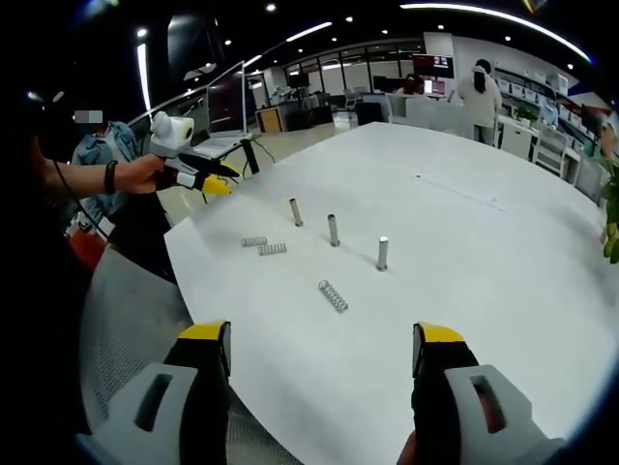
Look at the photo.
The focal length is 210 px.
(1) how far away is the point at x=446, y=299 from the camera in this shot
A: 22.4 centimeters
B: 15.2 centimeters
Solution: A
(2) how far is it the point at x=242, y=286 to the point at x=292, y=99
A: 552.8 centimeters
B: 288.8 centimeters
Solution: A
(3) Which one is closer to the lens, the point at x=292, y=99 or the point at x=242, y=286, in this image?
A: the point at x=292, y=99
B: the point at x=242, y=286
Solution: B
(4) Range to the point at x=143, y=283?
A: 12.2 centimeters
B: 52.6 centimeters
C: 25.3 centimeters
Solution: C
(5) From the camera, how far is the point at x=358, y=89?
A: 464.1 centimeters
B: 672.2 centimeters
Solution: A
